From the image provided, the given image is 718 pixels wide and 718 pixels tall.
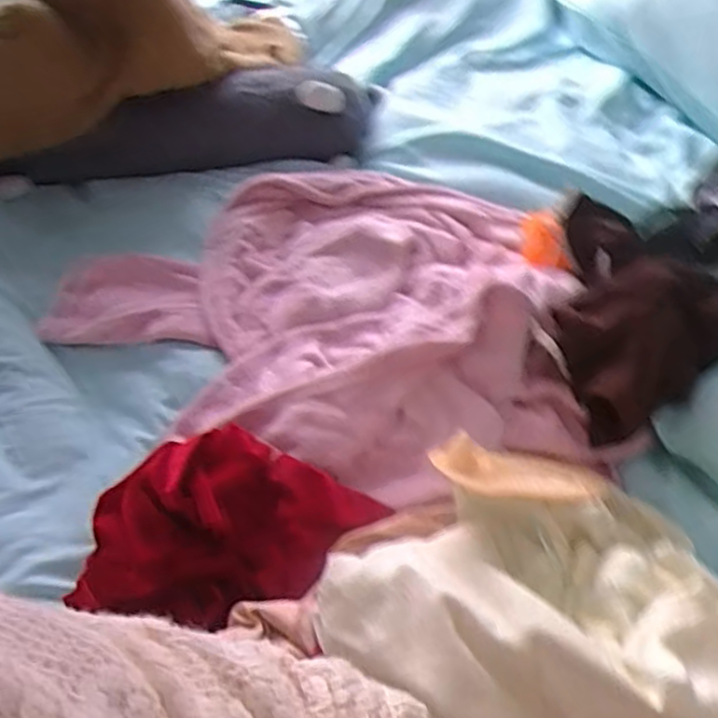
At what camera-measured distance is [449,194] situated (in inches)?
37.52

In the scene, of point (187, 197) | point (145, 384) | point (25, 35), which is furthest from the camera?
point (187, 197)

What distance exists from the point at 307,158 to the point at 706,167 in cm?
54.4

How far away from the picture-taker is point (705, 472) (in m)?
0.641

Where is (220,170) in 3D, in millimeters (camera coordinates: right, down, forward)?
(-201, -274, 1051)

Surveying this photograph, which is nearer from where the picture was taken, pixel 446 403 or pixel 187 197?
pixel 446 403

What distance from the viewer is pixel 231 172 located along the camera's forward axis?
41.07 inches

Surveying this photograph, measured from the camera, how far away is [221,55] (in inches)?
42.96

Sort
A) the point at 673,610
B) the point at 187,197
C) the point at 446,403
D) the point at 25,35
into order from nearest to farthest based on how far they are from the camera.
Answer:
the point at 673,610
the point at 446,403
the point at 25,35
the point at 187,197

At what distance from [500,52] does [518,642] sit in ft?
3.595

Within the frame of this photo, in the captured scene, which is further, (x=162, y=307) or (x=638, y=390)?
(x=162, y=307)

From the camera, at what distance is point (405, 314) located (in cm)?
78.9

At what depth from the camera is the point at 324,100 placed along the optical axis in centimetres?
104.0

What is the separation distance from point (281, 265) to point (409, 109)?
15.84 inches

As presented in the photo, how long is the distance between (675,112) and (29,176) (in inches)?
37.08

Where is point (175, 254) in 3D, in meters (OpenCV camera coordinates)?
(-0.241, -0.138, 0.953)

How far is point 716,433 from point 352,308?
0.390 m

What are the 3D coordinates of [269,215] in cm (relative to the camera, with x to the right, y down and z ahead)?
(-12.0, -19.1, 96.6)

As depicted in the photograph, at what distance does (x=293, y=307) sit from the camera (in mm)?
836

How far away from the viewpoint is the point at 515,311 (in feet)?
2.316

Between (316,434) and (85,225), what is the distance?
526 mm

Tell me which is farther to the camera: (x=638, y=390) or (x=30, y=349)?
(x=30, y=349)

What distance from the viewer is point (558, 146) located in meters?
1.071
